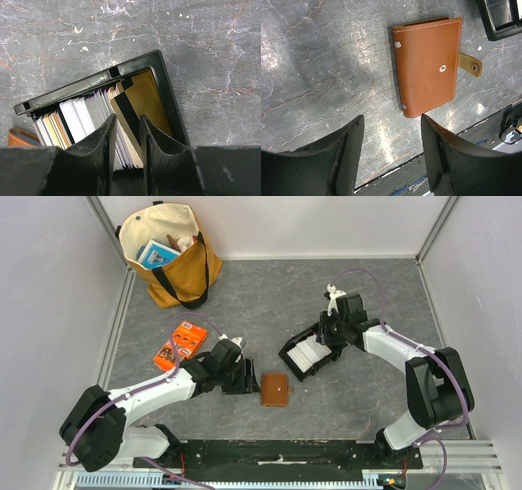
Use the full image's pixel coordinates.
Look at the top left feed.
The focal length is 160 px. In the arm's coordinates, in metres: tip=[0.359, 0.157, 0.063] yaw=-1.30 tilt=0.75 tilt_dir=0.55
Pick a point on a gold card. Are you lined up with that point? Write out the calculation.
Gold card: at (151, 102)
Going straight down, the gripper lands at: (127, 117)
Error right in the image: about 0.021 m
Error up in the image: about 0.013 m
Image right, in the arm's axes = (cos(yaw), sin(yaw)) = (cos(-1.30), sin(-1.30)) = (0.267, -0.964)
Image up, in the arm's axes = (-sin(yaw), cos(yaw)) = (0.964, 0.267)
Move = error right * image right + error up * image up = 0.021 * (0.267, -0.964) + 0.013 * (0.964, 0.267) = (0.018, -0.017) m
Target = tip + move = (0.359, 0.157) + (0.018, -0.017) = (0.377, 0.140) m
Length of the move = sqrt(0.018^2 + (-0.017)^2) = 0.025 m
Lined up (within 0.02 m)? 0.025 >= 0.02, so no
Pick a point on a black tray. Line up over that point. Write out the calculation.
Black tray: at (94, 81)
Going straight down, the gripper lands at: (127, 117)
Error right in the image: about -0.017 m
Error up in the image: about 0.036 m
Image right, in the arm's axes = (cos(yaw), sin(yaw)) = (cos(-1.30), sin(-1.30)) = (0.267, -0.964)
Image up, in the arm's axes = (-sin(yaw), cos(yaw)) = (0.964, 0.267)
Move = error right * image right + error up * image up = -0.017 * (0.267, -0.964) + 0.036 * (0.964, 0.267) = (0.030, 0.026) m
Target = tip + move = (0.359, 0.157) + (0.030, 0.026) = (0.389, 0.183) m
Length of the move = sqrt(0.030^2 + 0.026^2) = 0.040 m
Lined up to begin with (within 0.02 m)? 0.040 >= 0.02, so no
